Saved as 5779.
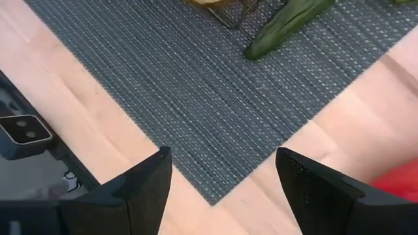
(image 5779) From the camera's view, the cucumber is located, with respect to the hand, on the right.
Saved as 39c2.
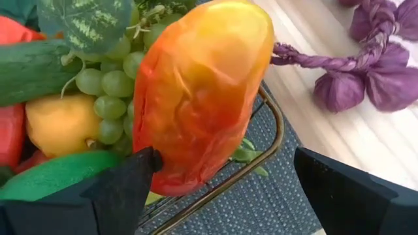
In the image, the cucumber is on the left.
